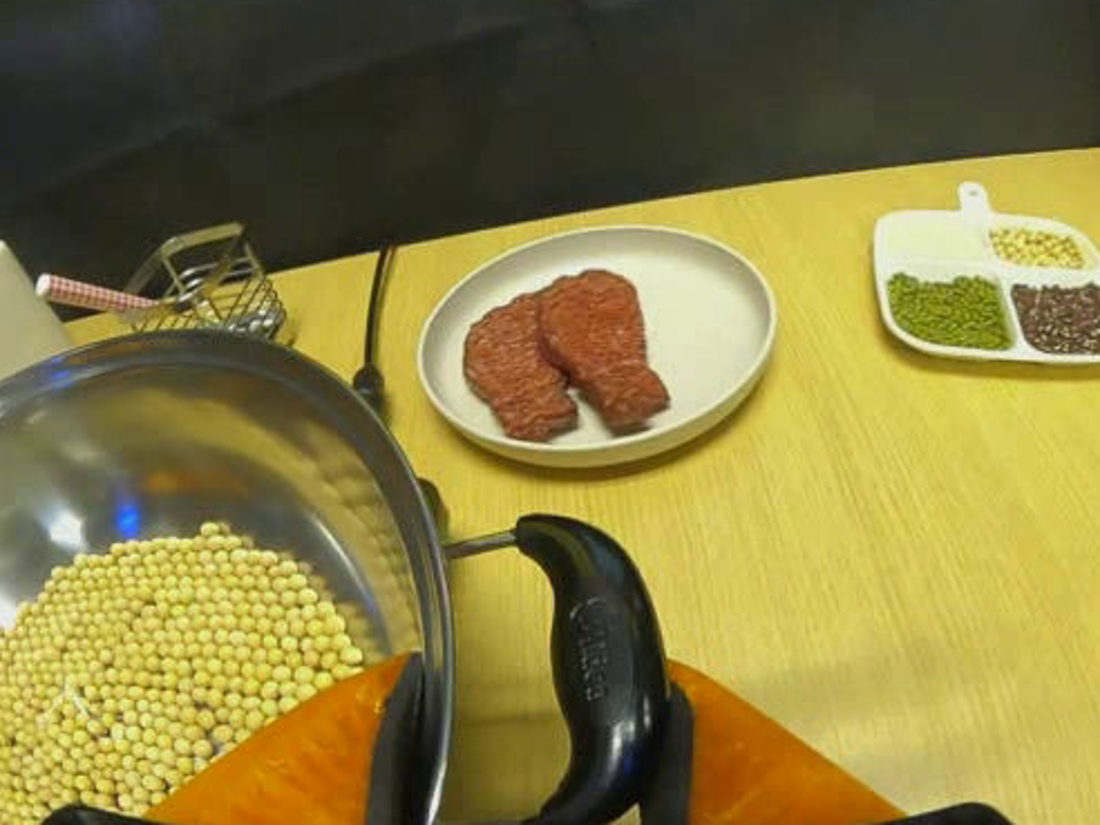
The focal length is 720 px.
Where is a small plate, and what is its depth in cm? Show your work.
Position in the image: (700, 285)
Opposite edges: (419, 346), (772, 346)
Size in pixels = 772 - 419 = 353 px
Physical size ≈ 20.7 cm
Distance from the camera = focal length * physical size / size in pixels = 720 * 20.7 / 353 = 42.2 cm
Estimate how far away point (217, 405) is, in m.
0.221
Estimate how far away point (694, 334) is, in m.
0.424
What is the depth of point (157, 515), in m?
0.241
